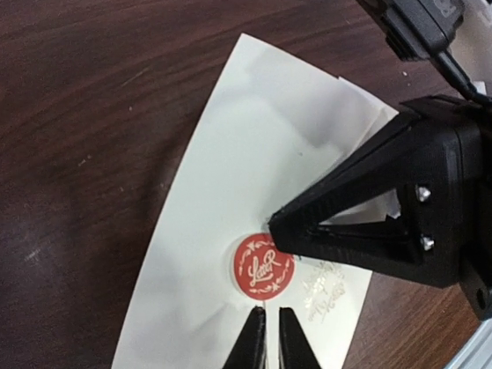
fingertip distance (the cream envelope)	3.7 inches.
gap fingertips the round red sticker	1.4 inches.
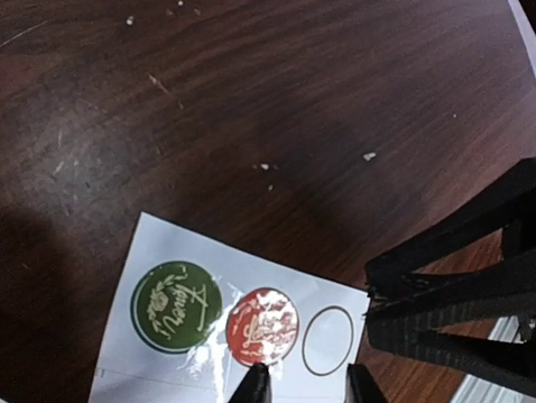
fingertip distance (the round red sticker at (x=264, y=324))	1.9 inches.
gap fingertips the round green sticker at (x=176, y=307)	2.1 inches.
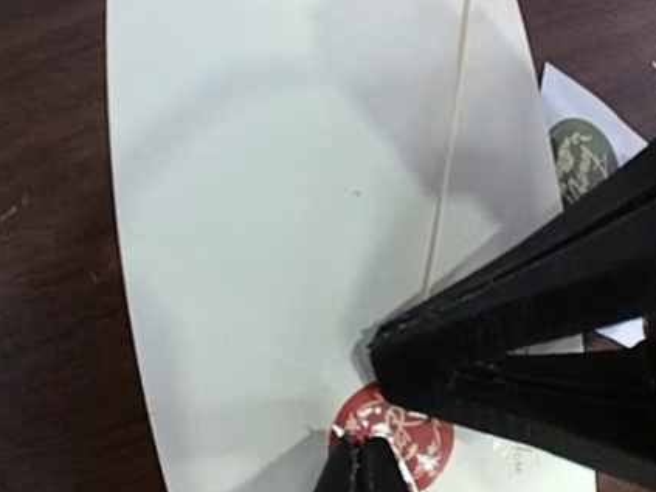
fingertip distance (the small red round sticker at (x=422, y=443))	0.9 inches.
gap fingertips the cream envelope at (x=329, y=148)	2.6 inches.
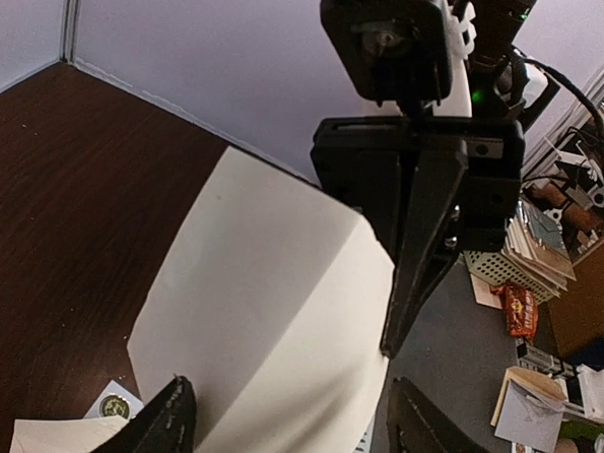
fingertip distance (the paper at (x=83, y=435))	11.9 inches.
